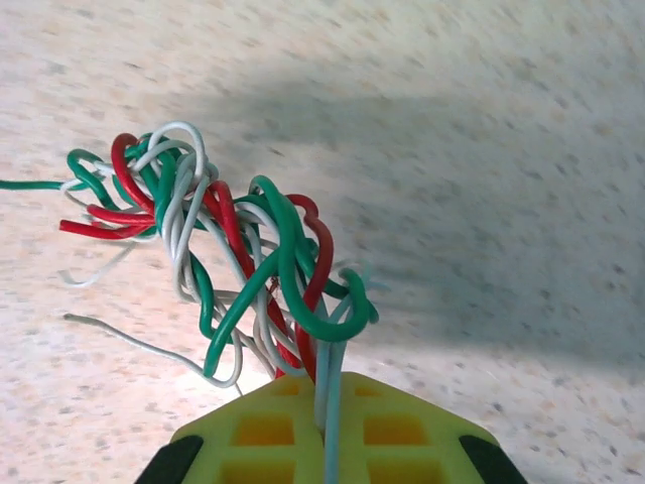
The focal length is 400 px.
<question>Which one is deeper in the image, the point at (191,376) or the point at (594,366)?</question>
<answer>The point at (191,376).</answer>
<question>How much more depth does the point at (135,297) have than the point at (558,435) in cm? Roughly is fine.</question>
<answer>4 centimetres.</answer>
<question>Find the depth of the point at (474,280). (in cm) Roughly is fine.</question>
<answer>13 centimetres.</answer>
